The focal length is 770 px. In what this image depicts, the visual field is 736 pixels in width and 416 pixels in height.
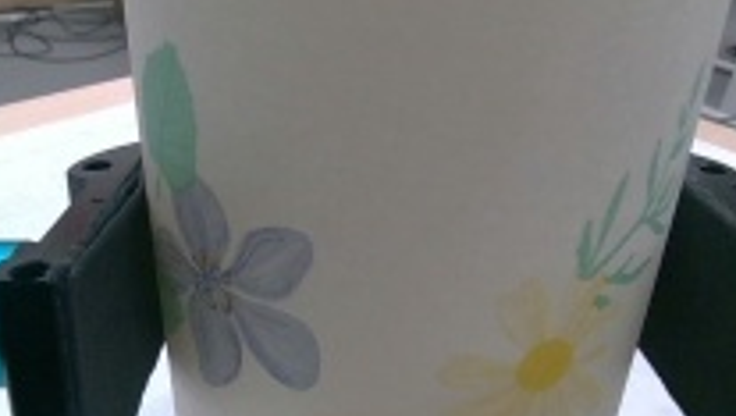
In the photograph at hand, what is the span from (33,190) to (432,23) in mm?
300

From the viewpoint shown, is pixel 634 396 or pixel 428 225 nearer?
pixel 428 225

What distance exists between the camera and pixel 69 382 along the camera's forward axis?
0.240ft

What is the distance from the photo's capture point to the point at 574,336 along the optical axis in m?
0.078

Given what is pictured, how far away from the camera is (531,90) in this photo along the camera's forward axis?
0.064 meters

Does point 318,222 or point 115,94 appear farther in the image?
point 115,94

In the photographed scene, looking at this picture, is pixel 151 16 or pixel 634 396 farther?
pixel 634 396

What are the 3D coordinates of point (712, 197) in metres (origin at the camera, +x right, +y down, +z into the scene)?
(0.039, -0.001, 0.090)

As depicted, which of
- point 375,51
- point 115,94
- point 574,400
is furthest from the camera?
point 115,94

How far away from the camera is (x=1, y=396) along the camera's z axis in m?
0.219

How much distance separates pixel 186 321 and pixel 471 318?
0.033 metres

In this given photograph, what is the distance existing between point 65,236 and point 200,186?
0.051 feet

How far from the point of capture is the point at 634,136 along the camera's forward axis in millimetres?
71

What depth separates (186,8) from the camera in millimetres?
67

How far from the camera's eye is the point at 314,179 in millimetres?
68

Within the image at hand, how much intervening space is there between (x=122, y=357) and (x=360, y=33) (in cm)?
4.5

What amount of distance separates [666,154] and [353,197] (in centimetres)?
3.2

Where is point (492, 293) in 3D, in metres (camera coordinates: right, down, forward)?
(0.011, 0.008, 0.071)

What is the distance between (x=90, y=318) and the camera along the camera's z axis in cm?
7.5

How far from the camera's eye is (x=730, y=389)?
0.084m

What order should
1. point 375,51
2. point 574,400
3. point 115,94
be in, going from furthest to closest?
1. point 115,94
2. point 574,400
3. point 375,51

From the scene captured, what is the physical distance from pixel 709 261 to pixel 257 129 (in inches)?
2.10

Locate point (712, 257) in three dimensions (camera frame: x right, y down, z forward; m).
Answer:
(0.038, 0.005, 0.088)
